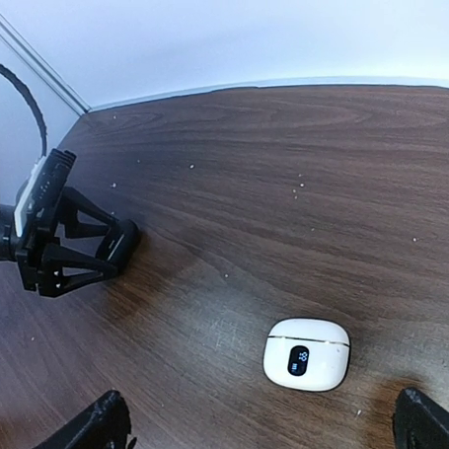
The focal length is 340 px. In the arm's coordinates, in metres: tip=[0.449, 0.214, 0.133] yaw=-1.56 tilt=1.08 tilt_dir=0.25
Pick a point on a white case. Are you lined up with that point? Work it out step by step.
White case: pixel (306, 353)
Where the gripper would land if lowered straight down: (342, 423)
Offset right in the image ≈ -0.013 m
Offset up in the image ≈ 0.043 m
Image right, in the arm's axes = (cos(yaw), sin(yaw)) = (cos(-1.56), sin(-1.56)) = (0.011, -1.000)
Image up, in the arm's axes = (-sin(yaw), cos(yaw)) = (1.000, 0.011)
Move = offset right * image right + offset up * image up = -0.013 * (0.011, -1.000) + 0.043 * (1.000, 0.011) = (0.043, 0.013) m
New position = tip + move = (0.449, 0.214) + (0.043, 0.013) = (0.492, 0.227) m
Distance to move = sqrt(0.043^2 + 0.013^2) = 0.045 m
Lined up (within 0.02 m)? 0.045 >= 0.02, so no
